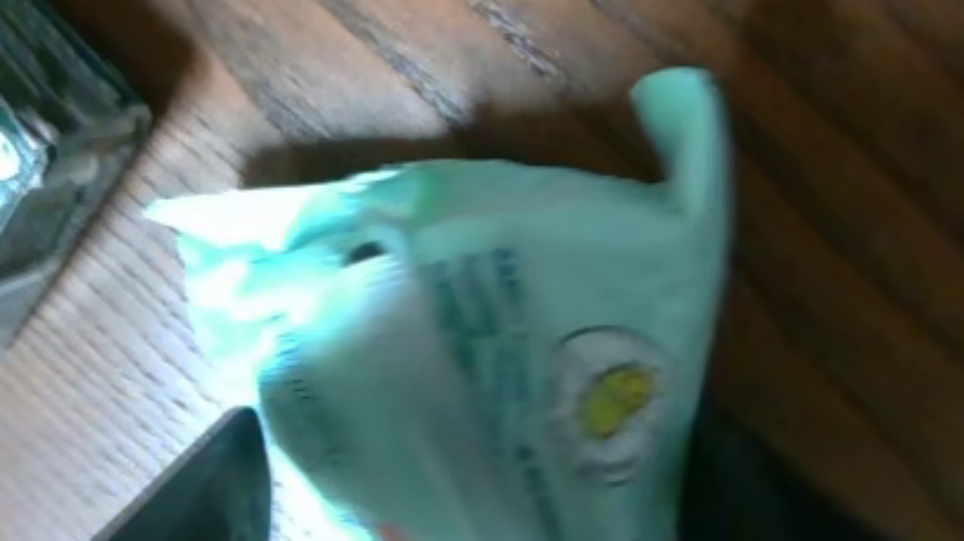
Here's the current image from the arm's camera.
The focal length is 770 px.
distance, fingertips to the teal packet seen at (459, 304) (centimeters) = 2.7
